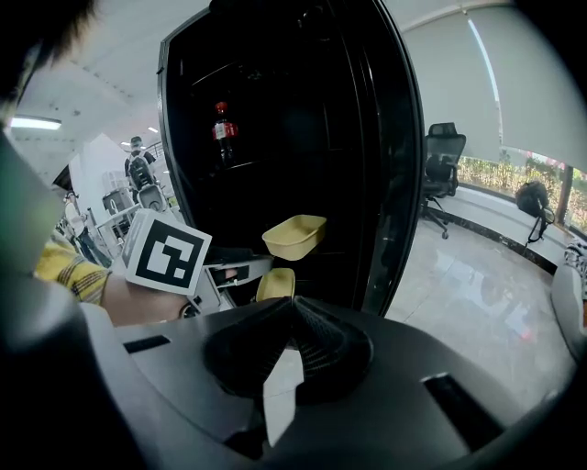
**Question:** depth of pixel column 230, row 135
Answer in mm.
**Answer:** 223 mm or so.

**Question:** distance camera pixel column 213, row 317
Answer in mm.
**Answer:** Approximately 64 mm.

**Question:** Looking at this photo, is pixel column 193, row 282 farther from the camera than pixel column 253, row 262? (Y/N)
**Answer:** N

**Question:** Camera distance of pixel column 420, row 270, in mm?
**Answer:** 666 mm.

**Question:** Which would the camera see as farther away: pixel column 264, row 284 or pixel column 234, row 123?
**Answer:** Pixel column 264, row 284 is further away.

**Question:** Using depth, how far is pixel column 213, row 317 from pixel column 253, row 262, in mm?
**Answer:** Straight line: 119 mm.

